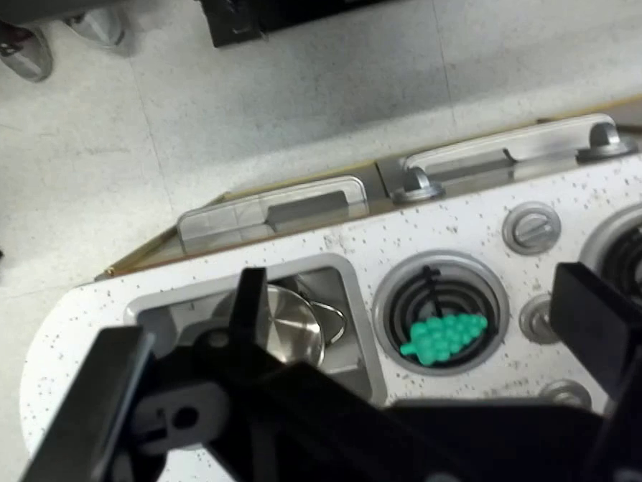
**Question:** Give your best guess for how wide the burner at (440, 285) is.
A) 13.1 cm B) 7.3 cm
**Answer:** A) 13.1 cm

